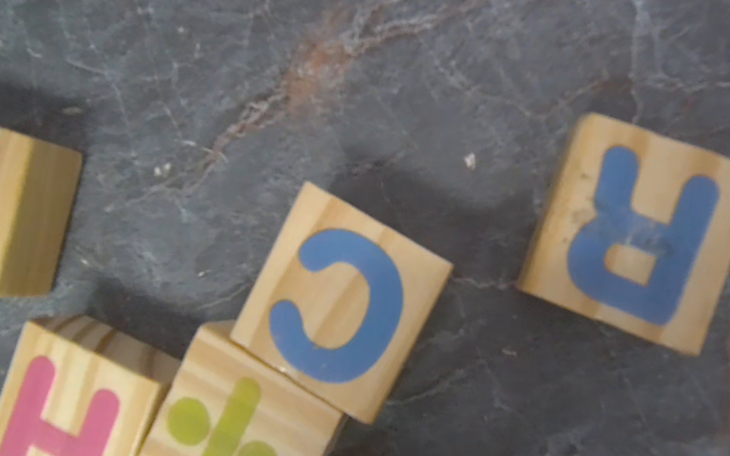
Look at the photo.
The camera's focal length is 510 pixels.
The distance from the camera to pixel (314, 241) is 91 mm.
The 3D distance between pixel (689, 374) and pixel (440, 149) comes to 62 mm.
In terms of distance to the camera, between pixel (98, 298) and pixel (610, 362) the larger belongs to pixel (98, 298).
The camera's distance to pixel (535, 69) comes out to 99 mm.
The actual distance between pixel (610, 362) and pixel (722, 168) is close to 37 mm.
